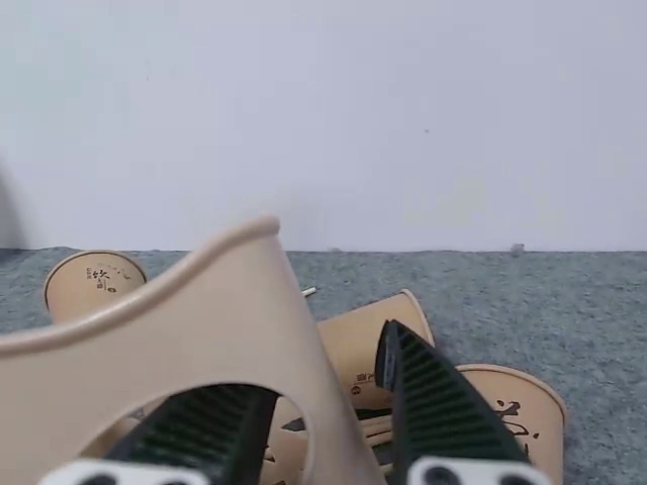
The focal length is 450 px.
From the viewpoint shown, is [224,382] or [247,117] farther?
[247,117]

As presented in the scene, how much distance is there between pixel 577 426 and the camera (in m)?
0.30

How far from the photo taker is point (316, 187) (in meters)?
0.48

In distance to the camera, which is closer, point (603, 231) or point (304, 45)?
point (304, 45)

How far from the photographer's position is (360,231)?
1.652ft

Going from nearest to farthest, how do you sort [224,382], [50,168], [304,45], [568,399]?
[224,382] < [568,399] < [304,45] < [50,168]

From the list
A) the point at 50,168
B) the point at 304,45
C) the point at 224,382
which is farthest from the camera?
the point at 50,168

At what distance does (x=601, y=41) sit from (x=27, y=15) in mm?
517

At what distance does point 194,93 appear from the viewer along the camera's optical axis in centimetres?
43.6

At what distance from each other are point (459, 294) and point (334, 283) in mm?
123

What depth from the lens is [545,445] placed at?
0.22 meters

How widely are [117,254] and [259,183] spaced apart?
170 mm

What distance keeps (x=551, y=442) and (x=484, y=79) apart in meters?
0.33

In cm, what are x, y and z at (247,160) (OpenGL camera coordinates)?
(-8.7, 8.5, -46.5)

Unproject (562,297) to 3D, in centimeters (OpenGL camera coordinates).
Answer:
(21.7, -5.1, -43.2)

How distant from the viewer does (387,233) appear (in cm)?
50.5

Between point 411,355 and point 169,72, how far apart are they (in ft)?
1.32

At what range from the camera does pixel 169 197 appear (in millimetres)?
486

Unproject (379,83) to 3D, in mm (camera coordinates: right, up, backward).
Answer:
(44, 151, -429)

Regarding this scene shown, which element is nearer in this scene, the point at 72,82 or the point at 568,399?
the point at 568,399

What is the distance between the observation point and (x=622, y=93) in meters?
0.43

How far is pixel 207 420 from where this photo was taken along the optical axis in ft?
0.29

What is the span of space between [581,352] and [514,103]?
0.766 ft
